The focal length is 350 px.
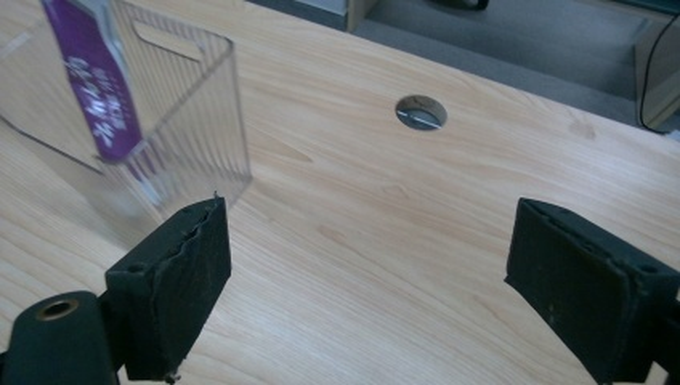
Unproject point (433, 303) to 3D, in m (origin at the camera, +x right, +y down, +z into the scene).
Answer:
(0.063, 0.073, 0.228)

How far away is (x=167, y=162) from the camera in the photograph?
172 mm

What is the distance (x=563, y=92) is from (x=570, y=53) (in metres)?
0.281

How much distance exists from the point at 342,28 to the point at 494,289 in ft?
4.685

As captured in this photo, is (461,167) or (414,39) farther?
(414,39)

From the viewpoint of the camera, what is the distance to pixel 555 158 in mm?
309

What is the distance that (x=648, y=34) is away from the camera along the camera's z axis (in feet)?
4.785

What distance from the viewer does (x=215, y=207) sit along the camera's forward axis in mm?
87

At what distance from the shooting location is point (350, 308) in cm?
22.3

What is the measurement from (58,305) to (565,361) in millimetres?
256

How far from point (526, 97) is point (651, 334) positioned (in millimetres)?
347

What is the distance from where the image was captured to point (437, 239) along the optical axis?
255 mm

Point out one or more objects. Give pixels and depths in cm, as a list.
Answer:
- tube (89, 89): 20.2 cm
- box (193, 121): 17.7 cm

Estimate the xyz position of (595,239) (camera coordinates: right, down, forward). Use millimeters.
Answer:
(53, 10, 71)

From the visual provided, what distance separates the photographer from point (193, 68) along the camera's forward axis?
216 millimetres

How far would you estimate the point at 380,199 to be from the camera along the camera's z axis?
0.894ft

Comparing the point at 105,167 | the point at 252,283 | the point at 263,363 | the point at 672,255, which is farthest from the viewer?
the point at 672,255

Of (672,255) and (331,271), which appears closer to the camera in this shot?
(331,271)
